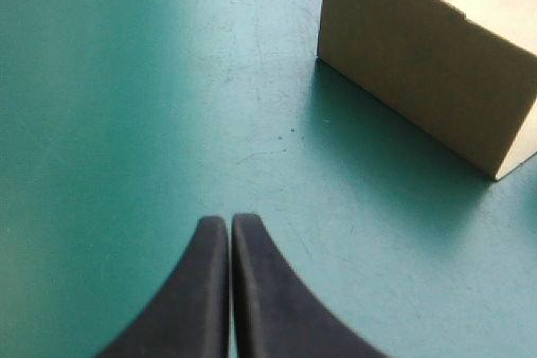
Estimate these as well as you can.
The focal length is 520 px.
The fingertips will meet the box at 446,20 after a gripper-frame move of 143 mm right, 9 mm up and 235 mm forward.
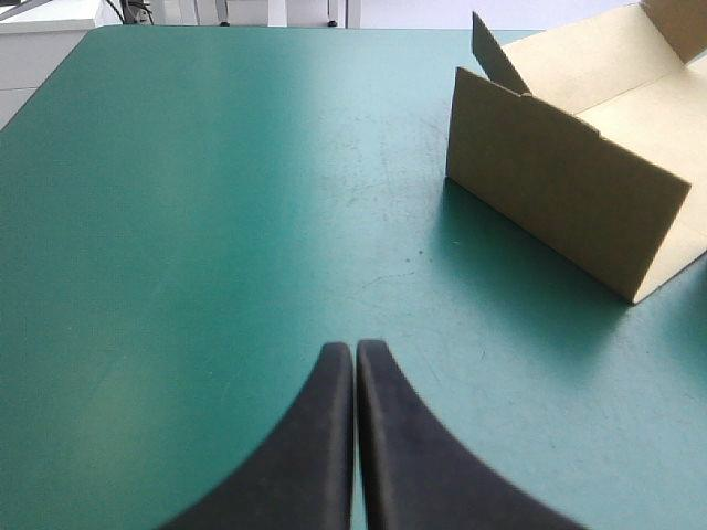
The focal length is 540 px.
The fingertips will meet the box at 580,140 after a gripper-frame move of 143 mm right, 8 mm up and 235 mm forward.
